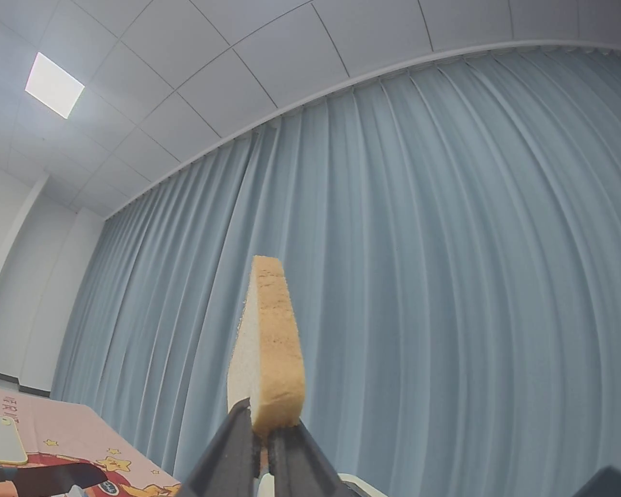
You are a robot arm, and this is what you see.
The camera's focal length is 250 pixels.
Relative to the camera, the point at (365, 187) sits at a depth of one hundred twelve centimetres.
The distance from the point at (365, 187) to the point at (415, 484) is one hundred eleven centimetres.
The camera is separated from the point at (135, 386) by one hundred seventeen centimetres.
From the camera's viewpoint, the farther of the point at (116, 89) and the point at (358, 360) is the point at (116, 89).
A string stretched from the point at (358, 360) to the point at (116, 89) would measure two hundred forty-eight centimetres.
Of the point at (123, 458) and the point at (335, 253), the one nearer the lens is the point at (123, 458).
